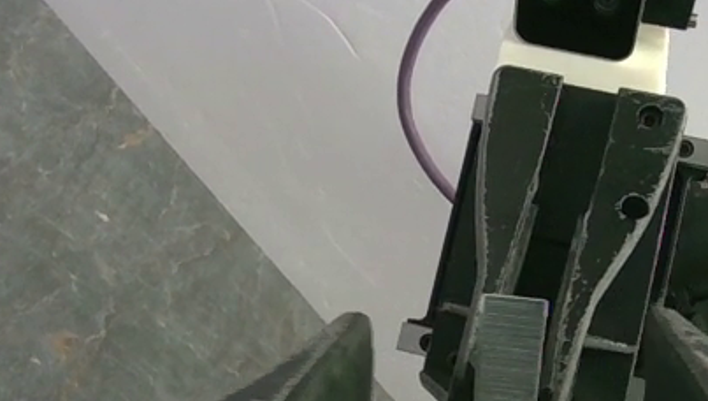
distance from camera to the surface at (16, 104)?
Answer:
554 mm
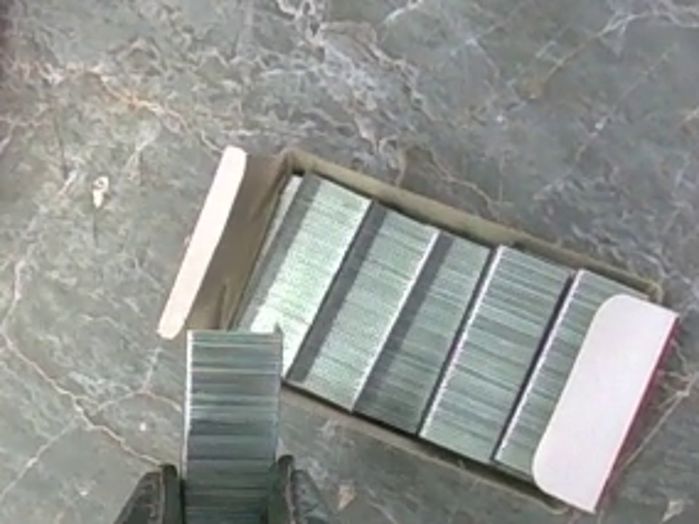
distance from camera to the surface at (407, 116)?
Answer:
198 mm
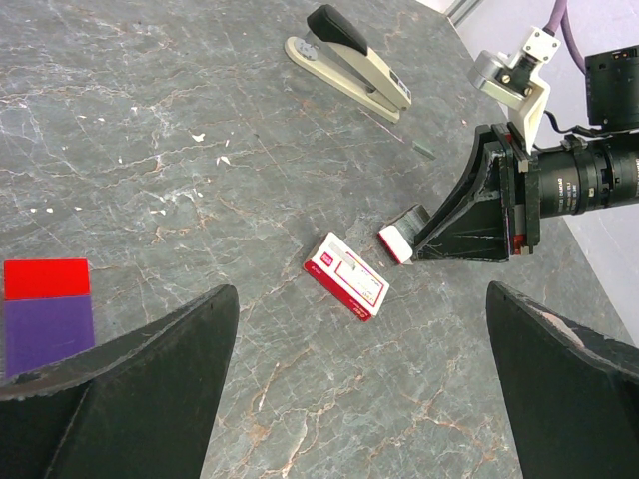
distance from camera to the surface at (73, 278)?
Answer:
216 mm
